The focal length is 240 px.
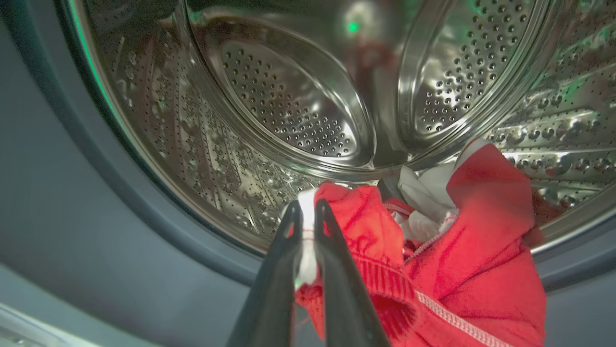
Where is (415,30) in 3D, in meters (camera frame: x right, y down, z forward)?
(0.143, -0.183, 0.305)

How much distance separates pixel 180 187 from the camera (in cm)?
17.9

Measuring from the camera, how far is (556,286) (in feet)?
0.48

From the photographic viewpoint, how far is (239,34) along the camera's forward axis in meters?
0.33

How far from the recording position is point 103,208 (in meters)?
0.12

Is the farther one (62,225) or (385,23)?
(385,23)

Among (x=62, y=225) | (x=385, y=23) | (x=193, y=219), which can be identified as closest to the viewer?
(x=62, y=225)

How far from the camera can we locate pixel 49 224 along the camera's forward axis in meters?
0.09

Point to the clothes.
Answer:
(471, 250)

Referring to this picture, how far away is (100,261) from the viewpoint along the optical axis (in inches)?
4.36

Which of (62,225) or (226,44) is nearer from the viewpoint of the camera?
(62,225)

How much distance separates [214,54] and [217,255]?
27.3cm

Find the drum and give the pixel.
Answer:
(289, 110)

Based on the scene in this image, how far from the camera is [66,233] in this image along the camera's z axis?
0.317ft

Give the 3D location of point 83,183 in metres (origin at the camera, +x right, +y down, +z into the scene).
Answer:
(-0.108, 0.008, 0.108)

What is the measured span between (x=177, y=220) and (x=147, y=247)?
1.20 inches

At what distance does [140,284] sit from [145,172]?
67 mm

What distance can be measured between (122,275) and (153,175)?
6.4 centimetres

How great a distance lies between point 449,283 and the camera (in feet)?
0.48
